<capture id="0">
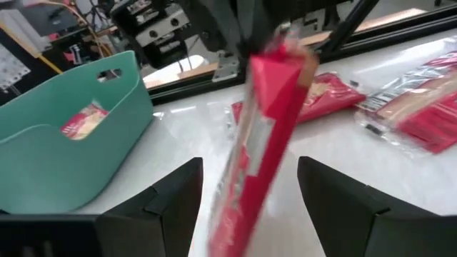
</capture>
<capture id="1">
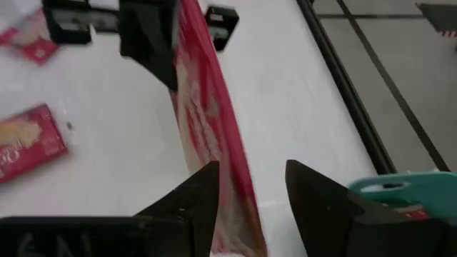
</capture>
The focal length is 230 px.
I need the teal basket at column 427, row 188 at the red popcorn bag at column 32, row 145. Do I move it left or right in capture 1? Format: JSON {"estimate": "left"}
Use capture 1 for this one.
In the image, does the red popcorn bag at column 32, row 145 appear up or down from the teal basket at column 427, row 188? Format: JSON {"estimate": "up"}
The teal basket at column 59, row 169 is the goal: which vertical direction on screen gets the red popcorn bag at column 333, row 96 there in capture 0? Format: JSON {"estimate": "down"}
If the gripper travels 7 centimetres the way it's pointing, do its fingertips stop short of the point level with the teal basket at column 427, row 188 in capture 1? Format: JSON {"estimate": true}
